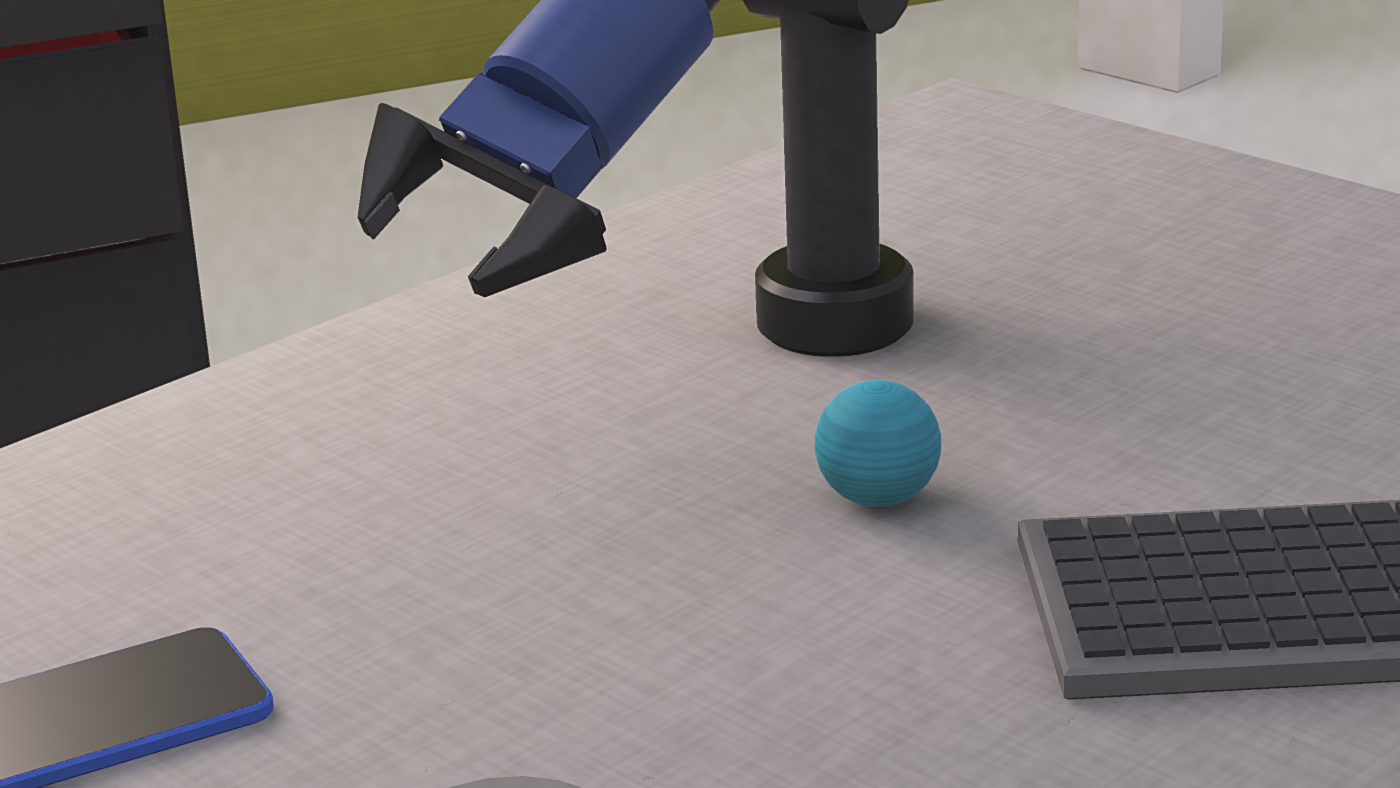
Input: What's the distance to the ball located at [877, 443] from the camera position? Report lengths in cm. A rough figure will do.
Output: 121
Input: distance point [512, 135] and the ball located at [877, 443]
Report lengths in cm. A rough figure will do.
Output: 22
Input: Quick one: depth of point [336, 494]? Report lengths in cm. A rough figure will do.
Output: 127
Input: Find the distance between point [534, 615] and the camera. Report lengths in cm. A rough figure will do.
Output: 116
